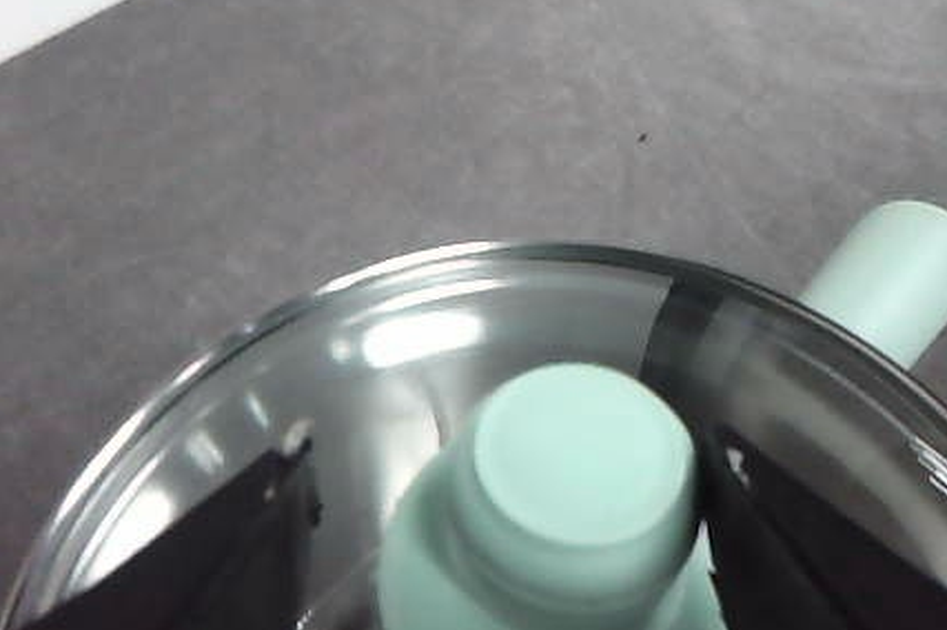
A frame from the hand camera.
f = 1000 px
**Question:** What's the distance between the gripper's fingertips and the lid seen at <387, 358> in inches? Roughly is fine.
**Answer:** 3 inches

